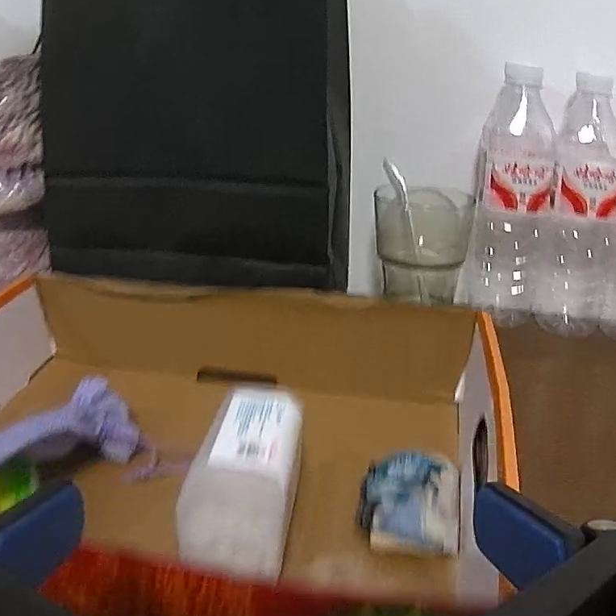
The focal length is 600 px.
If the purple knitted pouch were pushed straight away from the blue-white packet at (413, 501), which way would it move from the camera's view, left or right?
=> left
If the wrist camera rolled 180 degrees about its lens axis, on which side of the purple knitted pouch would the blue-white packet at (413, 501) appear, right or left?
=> left
